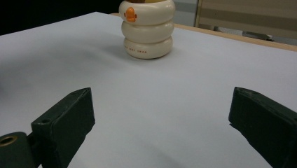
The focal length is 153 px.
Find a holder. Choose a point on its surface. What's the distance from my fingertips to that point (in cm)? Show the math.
Where the fingertips would meet: pixel (160, 95), depth ~ 11.2 cm
Holder: pixel (147, 28), depth ~ 26.1 cm
Ahead = object depth - fingertip depth = 26.1 - 11.2 = 14.9 cm
Right of the fingertips ~ -1.0 cm
Down from the fingertips ~ -10.5 cm
Total distance = sqrt(ahead**2 + right**2 + down**2) = sqrt(14.9**2 + (-1.0)**2 + (-10.5)**2) = 18.3 cm
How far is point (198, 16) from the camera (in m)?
1.399
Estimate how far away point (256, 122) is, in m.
0.078
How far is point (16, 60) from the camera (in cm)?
31.3
